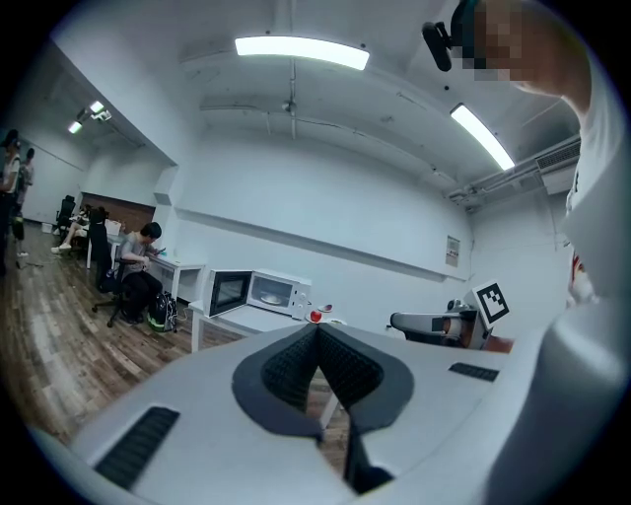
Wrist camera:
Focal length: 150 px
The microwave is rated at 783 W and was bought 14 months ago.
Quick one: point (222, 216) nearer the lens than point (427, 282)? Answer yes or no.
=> yes
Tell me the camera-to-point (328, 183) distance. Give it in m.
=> approximately 2.09 m
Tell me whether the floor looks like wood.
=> Yes, the floor has a wood-plank look.
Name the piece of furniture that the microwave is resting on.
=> A white table
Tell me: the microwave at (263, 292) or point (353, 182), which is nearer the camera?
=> the microwave at (263, 292)
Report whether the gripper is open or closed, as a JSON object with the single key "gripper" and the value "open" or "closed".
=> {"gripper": "open"}
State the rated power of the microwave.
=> 783 W
